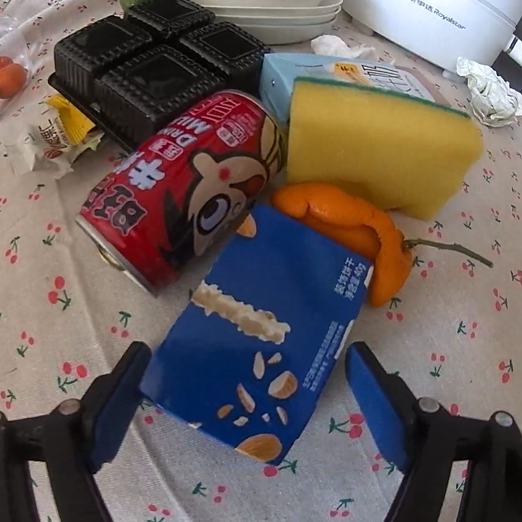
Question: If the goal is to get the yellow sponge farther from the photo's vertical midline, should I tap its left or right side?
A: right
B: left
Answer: B

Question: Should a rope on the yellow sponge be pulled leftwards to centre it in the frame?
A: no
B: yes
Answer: B

